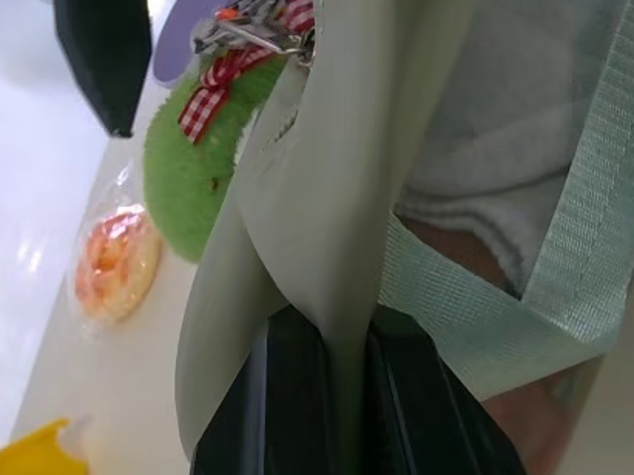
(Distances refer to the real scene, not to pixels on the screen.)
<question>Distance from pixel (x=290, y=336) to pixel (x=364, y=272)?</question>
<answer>around 0.5 inches</answer>
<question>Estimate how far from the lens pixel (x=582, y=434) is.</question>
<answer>around 7.3 inches</answer>
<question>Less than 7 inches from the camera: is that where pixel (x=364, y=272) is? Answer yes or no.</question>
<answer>yes</answer>
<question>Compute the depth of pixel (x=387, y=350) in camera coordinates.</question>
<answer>around 2.9 inches</answer>
